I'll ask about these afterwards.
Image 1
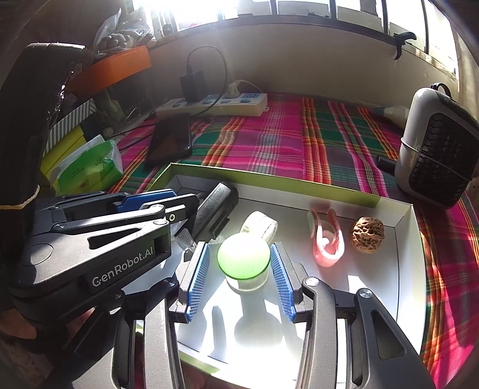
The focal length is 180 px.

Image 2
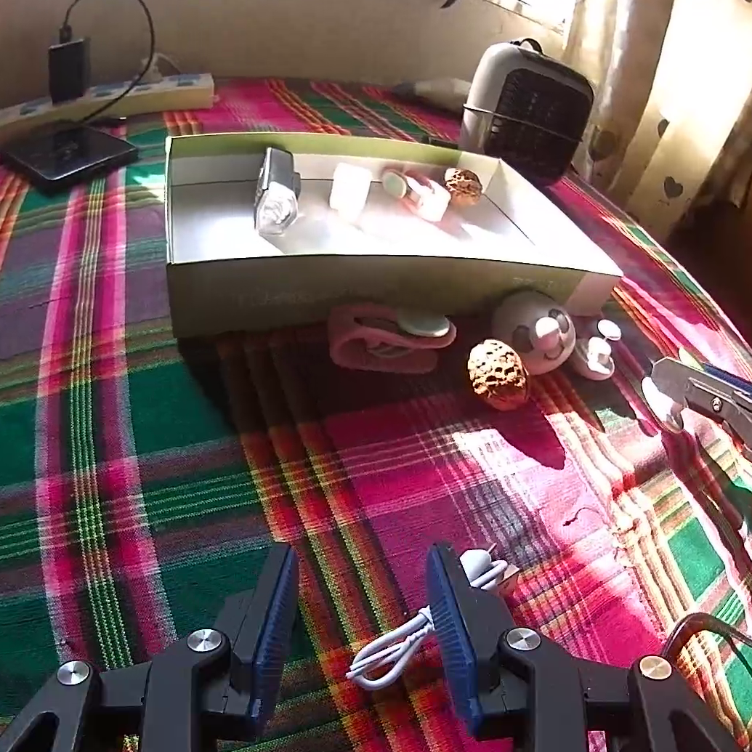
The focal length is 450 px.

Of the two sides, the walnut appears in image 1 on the right.
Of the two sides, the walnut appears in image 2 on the right.
